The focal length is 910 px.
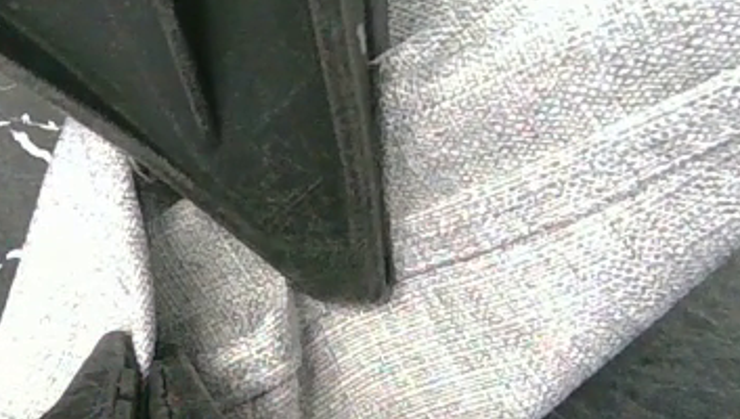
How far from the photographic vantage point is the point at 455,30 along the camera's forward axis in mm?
141

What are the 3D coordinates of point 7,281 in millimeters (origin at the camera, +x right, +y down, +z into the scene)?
(-76, 15, 181)

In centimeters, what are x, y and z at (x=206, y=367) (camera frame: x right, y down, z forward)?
(-2.9, 2.8, 16.0)

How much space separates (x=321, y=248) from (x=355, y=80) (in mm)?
31

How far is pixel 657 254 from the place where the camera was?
0.471 feet

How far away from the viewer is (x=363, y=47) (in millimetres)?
125

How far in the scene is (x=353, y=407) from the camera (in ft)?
0.51

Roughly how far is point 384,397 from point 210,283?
1.43 inches

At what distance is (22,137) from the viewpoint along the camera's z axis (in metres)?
0.18

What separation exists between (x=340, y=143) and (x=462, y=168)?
0.070ft

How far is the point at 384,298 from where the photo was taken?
0.15m

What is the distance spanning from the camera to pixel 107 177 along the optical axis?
0.16m

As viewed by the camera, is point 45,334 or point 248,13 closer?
point 248,13

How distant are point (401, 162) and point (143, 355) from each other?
52 mm

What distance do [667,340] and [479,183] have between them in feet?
0.14

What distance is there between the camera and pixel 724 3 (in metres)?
0.14

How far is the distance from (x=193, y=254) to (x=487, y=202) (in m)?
0.05

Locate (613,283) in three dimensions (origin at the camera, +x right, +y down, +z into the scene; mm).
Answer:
(35, 11, 144)

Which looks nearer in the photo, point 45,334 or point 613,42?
point 613,42

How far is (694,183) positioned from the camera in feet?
0.46
